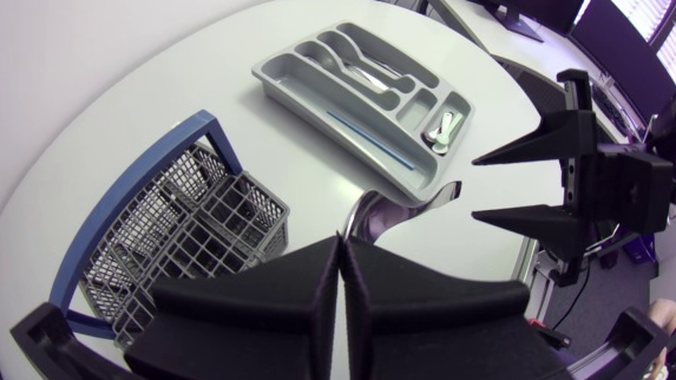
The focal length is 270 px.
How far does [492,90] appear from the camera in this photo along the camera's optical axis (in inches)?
23.29

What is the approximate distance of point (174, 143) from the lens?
0.500 feet

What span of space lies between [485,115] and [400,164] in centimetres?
29.1

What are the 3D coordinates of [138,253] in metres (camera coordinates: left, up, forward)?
(0.195, -0.066, 0.204)

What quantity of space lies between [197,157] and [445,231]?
0.357 meters

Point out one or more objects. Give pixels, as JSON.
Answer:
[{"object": "blue hoop handle", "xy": [199, 133]}]

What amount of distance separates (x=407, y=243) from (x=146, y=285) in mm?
331

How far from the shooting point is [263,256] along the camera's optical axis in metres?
0.223

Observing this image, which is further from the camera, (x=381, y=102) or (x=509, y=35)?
(x=509, y=35)

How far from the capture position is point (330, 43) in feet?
1.694

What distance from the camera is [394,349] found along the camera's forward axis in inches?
1.46

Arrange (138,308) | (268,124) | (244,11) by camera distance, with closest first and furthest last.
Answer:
1. (138,308)
2. (268,124)
3. (244,11)

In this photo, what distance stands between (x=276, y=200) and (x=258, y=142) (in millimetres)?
201

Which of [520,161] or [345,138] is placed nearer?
[520,161]

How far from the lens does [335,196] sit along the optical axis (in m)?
0.390

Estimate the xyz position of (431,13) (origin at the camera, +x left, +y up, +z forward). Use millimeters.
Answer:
(-559, 1042, 1270)

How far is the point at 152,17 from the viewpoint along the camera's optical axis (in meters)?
0.411

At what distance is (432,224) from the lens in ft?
1.285
